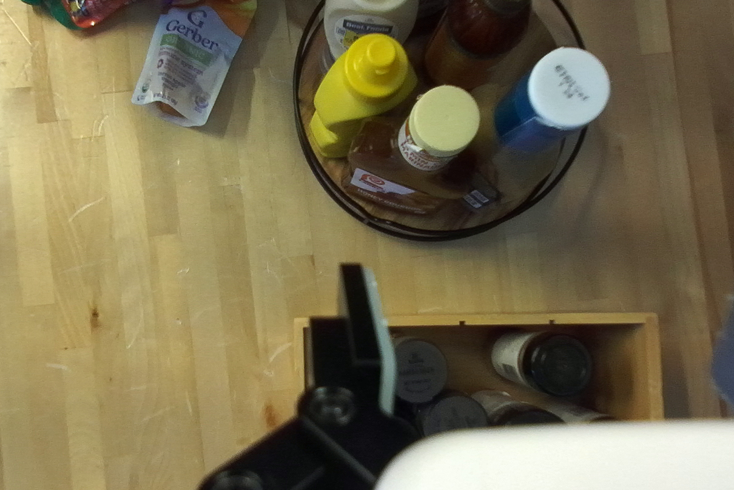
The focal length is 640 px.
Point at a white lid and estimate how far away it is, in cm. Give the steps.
Pixel: (569, 76)
Edges: (539, 117), (597, 59)
Apparent size = sqrt((597 - 539)^2 + (117 - 59)^2) = 82 px
Real size ≈ 4.2 cm
Distance from the camera = focal length * real size / apparent size = 640 * 4.2 / 82 = 32.8 cm
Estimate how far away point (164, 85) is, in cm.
51.9
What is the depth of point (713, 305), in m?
0.556
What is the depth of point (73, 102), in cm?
55.4
